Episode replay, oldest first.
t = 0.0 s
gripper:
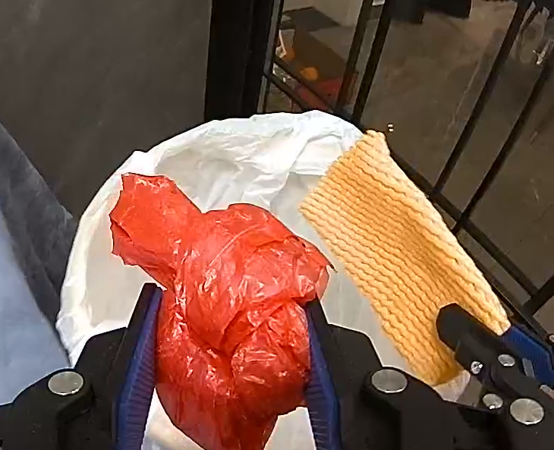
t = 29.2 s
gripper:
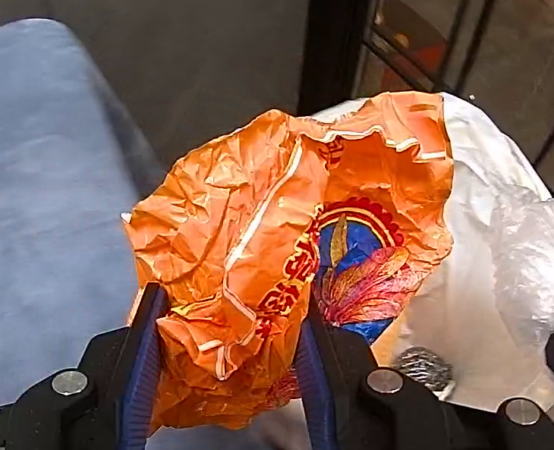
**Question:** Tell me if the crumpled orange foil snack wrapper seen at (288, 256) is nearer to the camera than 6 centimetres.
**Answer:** no

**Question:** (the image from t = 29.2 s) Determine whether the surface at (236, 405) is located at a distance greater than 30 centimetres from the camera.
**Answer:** no

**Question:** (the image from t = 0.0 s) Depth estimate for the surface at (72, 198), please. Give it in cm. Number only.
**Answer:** 99.9

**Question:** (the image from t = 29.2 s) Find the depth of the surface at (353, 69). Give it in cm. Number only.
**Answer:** 93.4

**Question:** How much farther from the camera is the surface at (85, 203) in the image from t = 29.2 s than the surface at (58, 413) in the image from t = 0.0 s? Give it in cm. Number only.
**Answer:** 20.5

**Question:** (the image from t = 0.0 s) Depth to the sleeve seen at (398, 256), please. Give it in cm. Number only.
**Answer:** 22.2

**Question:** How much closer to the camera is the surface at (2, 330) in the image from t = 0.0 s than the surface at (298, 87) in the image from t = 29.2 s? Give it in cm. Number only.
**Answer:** 87.0

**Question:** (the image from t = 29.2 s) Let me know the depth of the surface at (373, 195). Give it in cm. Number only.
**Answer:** 13.9

